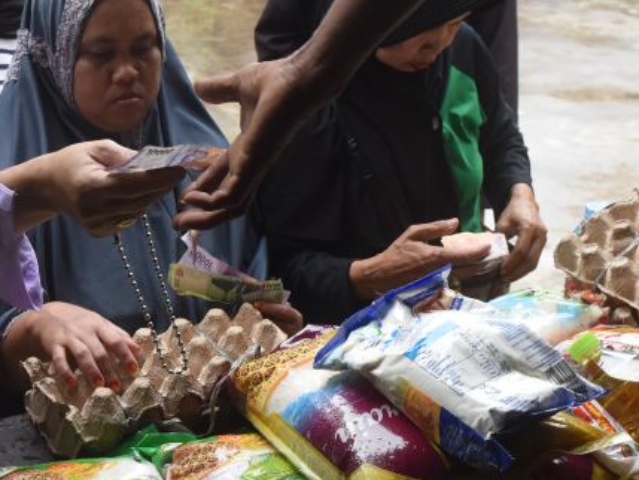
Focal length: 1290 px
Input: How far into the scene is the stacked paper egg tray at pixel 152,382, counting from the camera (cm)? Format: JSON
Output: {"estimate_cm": 145.8}
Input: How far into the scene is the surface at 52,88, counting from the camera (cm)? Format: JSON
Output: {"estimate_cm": 196.4}
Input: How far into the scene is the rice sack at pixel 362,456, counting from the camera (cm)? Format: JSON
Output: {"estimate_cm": 119.4}
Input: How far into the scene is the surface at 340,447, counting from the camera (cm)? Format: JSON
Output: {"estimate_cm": 121.8}
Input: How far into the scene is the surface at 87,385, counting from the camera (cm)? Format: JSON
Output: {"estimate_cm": 145.5}
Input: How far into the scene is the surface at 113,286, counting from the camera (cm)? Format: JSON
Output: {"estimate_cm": 188.8}
